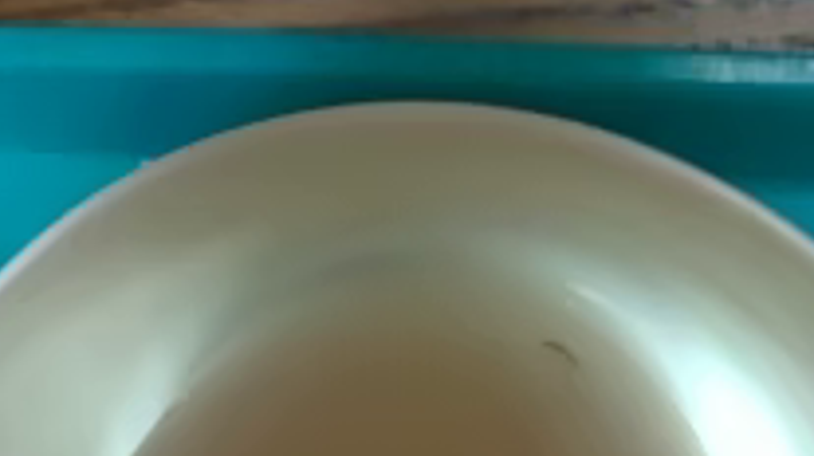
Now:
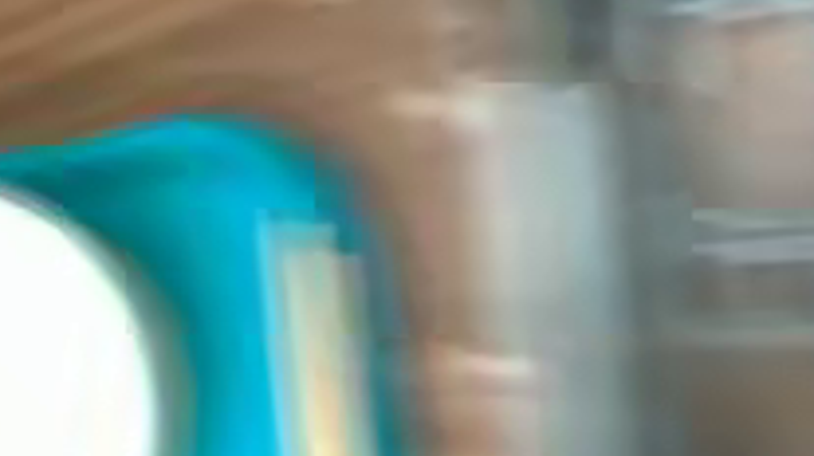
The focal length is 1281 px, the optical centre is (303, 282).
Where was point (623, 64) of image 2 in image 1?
out of view
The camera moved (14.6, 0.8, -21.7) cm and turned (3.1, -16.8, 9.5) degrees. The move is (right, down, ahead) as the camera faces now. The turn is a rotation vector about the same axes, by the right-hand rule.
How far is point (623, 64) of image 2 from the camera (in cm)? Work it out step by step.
In image 1: out of view, so can't triangulate
Depth by eye ≈ 29.5 cm
